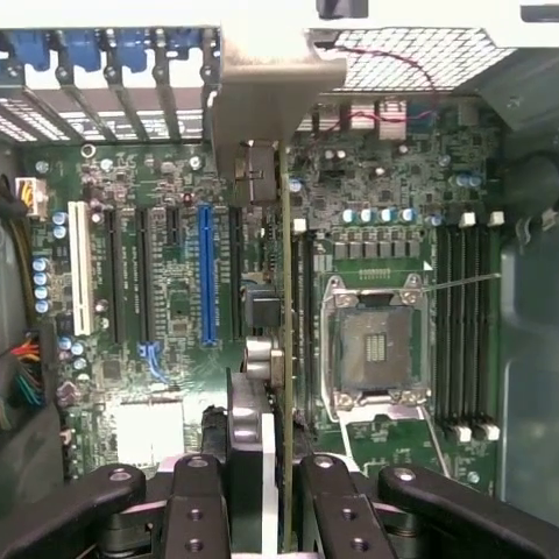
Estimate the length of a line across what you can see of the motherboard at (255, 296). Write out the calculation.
True size ≈ 31.5 cm
Opposite edges: (36, 293), (497, 300)
Apparent size = sqrt((497 - 36)^2 + (300 - 293)^2) = 461 px
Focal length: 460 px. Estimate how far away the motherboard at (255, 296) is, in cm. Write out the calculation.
Distance = focal length * true size / apparent size = 460 * 31.5 / 461 = 31.4 cm
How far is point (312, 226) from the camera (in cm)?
29.4
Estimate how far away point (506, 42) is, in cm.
17.5
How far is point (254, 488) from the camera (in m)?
0.109
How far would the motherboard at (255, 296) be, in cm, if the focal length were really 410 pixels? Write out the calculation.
Distance = focal length * true size / apparent size = 410 * 31.5 / 461 = 28.0 cm
